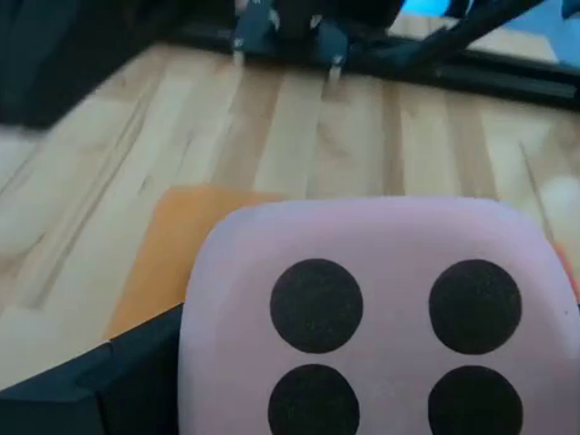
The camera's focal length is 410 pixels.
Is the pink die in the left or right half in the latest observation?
Right
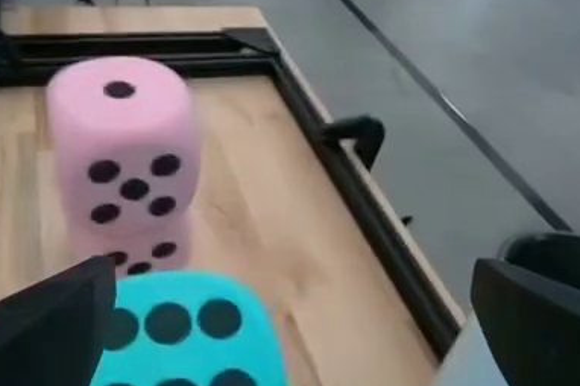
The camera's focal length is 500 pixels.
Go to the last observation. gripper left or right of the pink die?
Right
